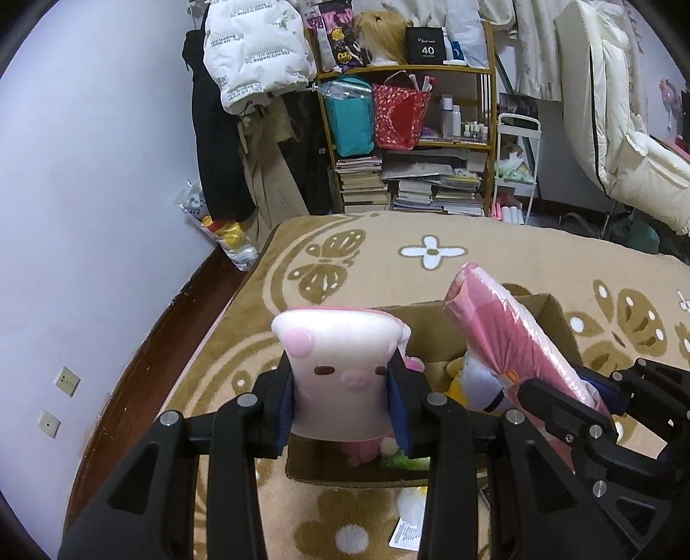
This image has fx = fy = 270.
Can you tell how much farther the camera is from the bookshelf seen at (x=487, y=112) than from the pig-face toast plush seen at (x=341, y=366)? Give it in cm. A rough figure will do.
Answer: ~72cm
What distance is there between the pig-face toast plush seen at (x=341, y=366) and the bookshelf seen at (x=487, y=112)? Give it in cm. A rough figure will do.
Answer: ~120cm
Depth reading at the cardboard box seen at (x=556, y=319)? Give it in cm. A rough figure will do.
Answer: ~19cm
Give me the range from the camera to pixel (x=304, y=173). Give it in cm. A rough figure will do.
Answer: ~110cm
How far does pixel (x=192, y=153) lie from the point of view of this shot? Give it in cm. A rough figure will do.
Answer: ~95cm
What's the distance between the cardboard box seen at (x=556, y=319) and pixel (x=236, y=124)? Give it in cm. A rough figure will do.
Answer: ~105cm
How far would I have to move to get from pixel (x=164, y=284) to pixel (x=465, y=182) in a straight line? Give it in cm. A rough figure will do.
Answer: ~139cm
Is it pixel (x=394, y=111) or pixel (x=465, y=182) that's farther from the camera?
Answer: Pixel (x=465, y=182)
